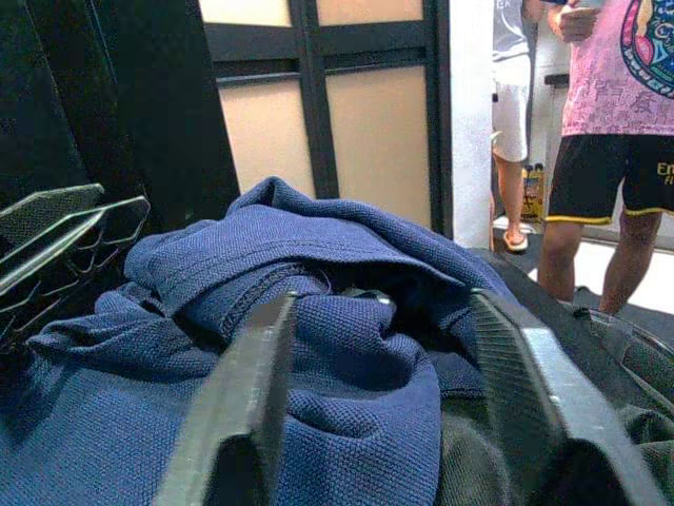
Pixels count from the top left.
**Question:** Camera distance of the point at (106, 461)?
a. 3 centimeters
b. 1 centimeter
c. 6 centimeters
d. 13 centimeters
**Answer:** d.

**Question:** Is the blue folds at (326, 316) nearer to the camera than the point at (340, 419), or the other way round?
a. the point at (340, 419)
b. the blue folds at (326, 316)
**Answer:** a.

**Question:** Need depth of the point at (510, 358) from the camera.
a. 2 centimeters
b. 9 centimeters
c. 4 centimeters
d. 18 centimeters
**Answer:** b.

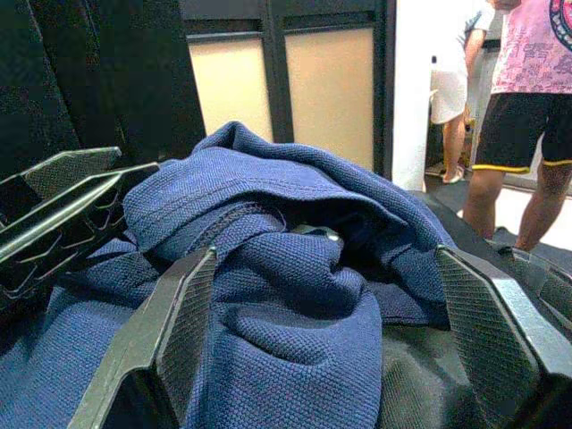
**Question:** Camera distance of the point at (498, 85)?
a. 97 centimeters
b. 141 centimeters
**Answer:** a.

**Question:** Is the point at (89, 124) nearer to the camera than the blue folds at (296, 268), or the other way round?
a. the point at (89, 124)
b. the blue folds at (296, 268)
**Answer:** b.

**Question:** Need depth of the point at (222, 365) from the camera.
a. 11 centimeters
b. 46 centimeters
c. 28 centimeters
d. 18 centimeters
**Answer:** a.

